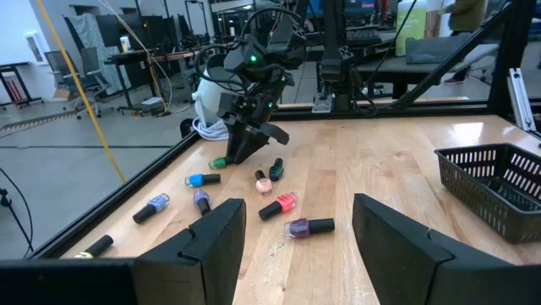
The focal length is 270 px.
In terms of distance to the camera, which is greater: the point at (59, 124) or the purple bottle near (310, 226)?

the point at (59, 124)

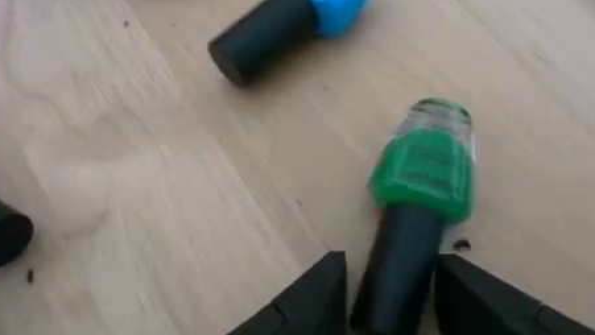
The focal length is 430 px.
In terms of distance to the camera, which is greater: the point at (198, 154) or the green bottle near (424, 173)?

the point at (198, 154)

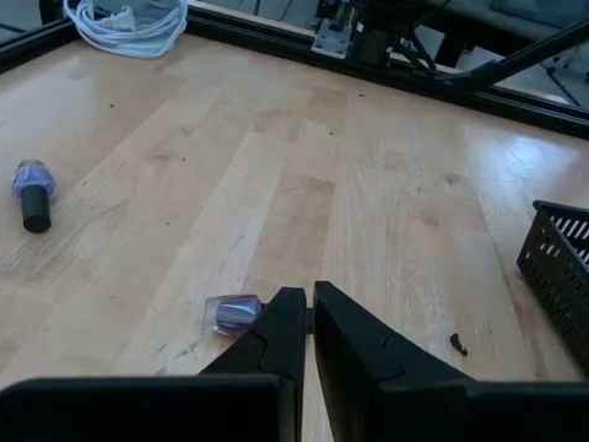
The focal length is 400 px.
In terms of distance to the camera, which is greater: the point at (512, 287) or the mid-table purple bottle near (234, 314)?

the point at (512, 287)

